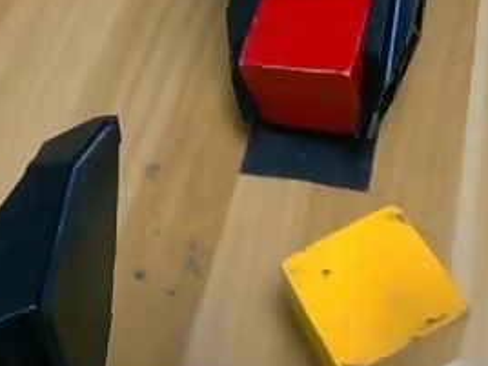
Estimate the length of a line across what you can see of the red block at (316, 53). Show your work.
Actual size ≈ 4.2 cm
Endpoints: (244, 46), (362, 58)
Size in the image = √((362 - 244)² + (58 - 46)²) = 119 px
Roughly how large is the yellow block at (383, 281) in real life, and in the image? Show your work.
Actual size ≈ 4.4 cm
Endpoints: (302, 326), (433, 255)
Size in the image = √((433 - 302)² + (326 - 255)²) = 149 px
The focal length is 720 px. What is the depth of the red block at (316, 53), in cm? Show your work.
Distance from the camera = focal length × actual size / size in the image = 720 × 4.2 / 119 = 25.4 cm
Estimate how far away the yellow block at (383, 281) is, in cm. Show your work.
Distance from the camera = focal length × actual size / size in the image = 720 × 4.4 / 149 = 21.3 cm
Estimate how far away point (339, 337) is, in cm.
20.1
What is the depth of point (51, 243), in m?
0.086
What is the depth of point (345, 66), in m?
0.244
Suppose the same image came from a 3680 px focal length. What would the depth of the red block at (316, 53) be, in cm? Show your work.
Distance from the camera = focal length × actual size / size in the image = 3680 × 4.2 / 119 = 129.9 cm
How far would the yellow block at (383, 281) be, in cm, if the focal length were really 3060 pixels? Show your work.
Distance from the camera = focal length × actual size / size in the image = 3060 × 4.4 / 149 = 90.4 cm
